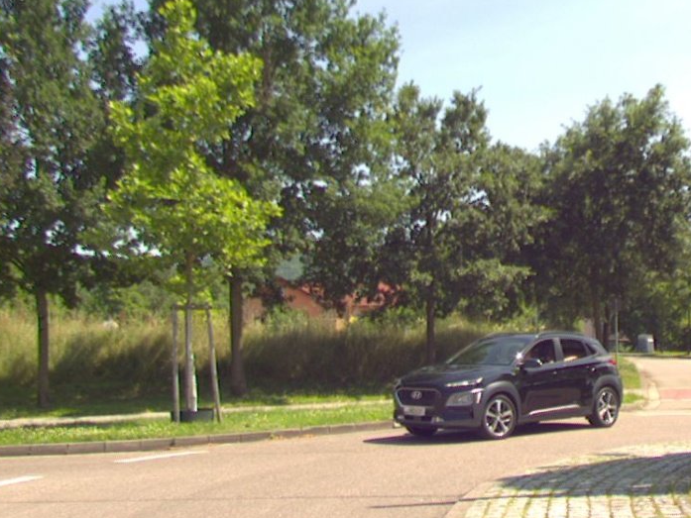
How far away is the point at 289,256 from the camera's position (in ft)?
99.1

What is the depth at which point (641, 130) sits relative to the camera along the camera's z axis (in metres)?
30.5

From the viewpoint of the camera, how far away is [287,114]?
25321mm

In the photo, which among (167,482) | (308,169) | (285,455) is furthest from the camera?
(308,169)

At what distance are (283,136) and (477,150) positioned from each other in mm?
8840

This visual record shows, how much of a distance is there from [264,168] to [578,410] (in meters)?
11.6

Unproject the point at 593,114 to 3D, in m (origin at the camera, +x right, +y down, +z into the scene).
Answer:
(8.49, -4.80, 33.24)

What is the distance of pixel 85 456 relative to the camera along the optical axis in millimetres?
14936

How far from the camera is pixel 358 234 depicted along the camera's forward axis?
85.5ft

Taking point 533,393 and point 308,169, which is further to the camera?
point 308,169

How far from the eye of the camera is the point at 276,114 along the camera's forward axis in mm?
25528

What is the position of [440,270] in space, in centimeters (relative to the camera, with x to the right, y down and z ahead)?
(286, 36, 2916)

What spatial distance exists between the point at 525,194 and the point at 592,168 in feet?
7.57

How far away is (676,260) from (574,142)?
5.33 metres

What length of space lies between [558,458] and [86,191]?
16.0m

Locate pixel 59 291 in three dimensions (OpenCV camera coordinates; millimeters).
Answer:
(-6845, 801, 25101)

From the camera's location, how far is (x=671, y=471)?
946 cm

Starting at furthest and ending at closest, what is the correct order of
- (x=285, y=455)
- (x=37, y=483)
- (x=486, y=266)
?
(x=486, y=266)
(x=285, y=455)
(x=37, y=483)

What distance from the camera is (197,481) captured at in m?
10.8

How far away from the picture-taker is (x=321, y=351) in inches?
1253

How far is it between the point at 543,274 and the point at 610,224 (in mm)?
2630

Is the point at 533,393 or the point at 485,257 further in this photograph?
the point at 485,257
